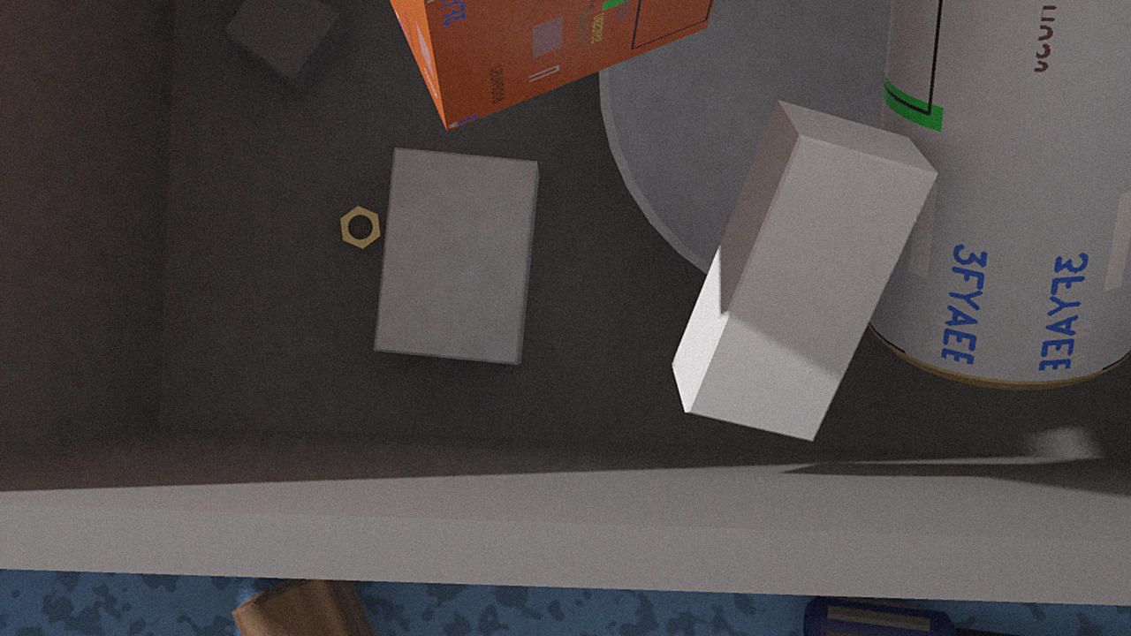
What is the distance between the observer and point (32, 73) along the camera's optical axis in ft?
1.148

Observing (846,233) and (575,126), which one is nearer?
(846,233)

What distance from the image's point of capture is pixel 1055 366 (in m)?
0.352

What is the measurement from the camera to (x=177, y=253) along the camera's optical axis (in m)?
0.471

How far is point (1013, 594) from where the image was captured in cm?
25.2

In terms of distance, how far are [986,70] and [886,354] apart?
164mm

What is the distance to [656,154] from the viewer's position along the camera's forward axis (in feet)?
1.471

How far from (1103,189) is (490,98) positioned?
15.3cm

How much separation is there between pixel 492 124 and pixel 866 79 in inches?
5.13

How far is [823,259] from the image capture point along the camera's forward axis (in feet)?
1.093

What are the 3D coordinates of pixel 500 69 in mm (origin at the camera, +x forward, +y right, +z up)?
(280, -13, 51)

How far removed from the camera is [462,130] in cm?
47.2

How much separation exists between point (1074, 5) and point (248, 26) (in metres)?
0.259

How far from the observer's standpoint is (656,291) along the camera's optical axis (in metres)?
0.470

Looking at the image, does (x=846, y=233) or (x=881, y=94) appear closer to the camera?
(x=846, y=233)

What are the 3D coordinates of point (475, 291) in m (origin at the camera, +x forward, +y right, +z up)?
(0.434, -0.029, 0.008)

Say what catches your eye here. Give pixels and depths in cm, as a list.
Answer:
- nut [349,222]: 46.5 cm

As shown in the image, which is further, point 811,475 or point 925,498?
point 811,475
